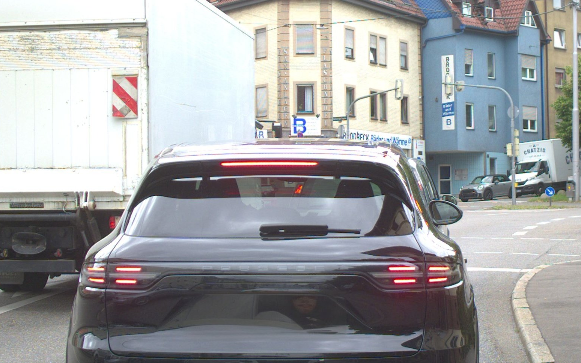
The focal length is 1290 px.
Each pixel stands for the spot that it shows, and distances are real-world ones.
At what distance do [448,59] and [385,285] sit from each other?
73771mm

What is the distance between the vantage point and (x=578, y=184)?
207 feet

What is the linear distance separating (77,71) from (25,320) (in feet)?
8.16

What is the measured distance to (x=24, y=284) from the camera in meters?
14.7

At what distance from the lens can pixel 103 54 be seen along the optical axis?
12783 millimetres

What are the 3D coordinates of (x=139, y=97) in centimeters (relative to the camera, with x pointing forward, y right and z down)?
(1268, -149, -82)

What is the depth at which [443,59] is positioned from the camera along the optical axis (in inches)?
3093

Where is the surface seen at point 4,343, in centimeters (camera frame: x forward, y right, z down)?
(1115, -247, 140)

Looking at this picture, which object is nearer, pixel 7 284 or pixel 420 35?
pixel 7 284

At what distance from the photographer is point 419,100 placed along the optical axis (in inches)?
3040

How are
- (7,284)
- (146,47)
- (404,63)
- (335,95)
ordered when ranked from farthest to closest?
(404,63) > (335,95) > (7,284) > (146,47)

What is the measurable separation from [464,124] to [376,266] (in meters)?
72.9

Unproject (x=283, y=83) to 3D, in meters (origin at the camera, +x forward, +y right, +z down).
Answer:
(69.65, -0.35, -5.24)

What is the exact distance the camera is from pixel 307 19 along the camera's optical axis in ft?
227

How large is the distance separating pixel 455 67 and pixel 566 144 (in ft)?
26.7

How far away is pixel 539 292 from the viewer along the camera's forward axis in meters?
14.2

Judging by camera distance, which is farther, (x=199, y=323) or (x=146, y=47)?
(x=146, y=47)

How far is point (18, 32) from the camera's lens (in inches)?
510

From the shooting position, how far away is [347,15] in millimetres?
69931

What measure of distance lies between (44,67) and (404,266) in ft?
26.2

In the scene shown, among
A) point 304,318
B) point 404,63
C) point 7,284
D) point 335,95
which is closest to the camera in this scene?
point 304,318

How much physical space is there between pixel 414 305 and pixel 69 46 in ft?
26.0

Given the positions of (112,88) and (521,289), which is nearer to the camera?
(112,88)
